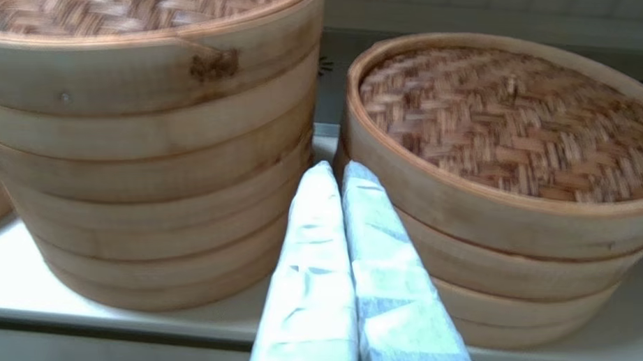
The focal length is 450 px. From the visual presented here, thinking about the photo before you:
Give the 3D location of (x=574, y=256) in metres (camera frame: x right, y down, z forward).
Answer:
(0.170, 0.051, 0.307)

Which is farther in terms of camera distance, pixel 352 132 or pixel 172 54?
pixel 352 132

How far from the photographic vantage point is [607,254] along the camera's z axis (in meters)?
0.311

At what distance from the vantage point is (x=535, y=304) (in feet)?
1.098

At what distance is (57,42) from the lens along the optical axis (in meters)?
0.225

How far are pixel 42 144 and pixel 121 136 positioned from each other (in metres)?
0.052

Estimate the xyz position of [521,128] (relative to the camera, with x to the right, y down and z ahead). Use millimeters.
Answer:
(161, -42, 370)

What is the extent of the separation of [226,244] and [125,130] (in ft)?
0.428

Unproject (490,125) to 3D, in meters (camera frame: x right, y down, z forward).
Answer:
(0.136, -0.044, 0.371)

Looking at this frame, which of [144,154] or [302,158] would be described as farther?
[302,158]

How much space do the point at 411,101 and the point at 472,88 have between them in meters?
0.062

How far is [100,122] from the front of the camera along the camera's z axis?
25.4cm

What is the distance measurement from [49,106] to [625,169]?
39.0cm

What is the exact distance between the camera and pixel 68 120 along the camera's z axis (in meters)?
0.252

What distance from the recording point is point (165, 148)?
0.276 metres

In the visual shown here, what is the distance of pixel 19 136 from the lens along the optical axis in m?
0.267

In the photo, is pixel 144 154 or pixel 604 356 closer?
pixel 144 154

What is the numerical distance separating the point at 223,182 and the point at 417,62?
0.768 ft

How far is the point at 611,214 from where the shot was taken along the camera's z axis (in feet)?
0.954

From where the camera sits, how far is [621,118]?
38.3 cm

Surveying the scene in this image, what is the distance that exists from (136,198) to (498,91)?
31.5 centimetres
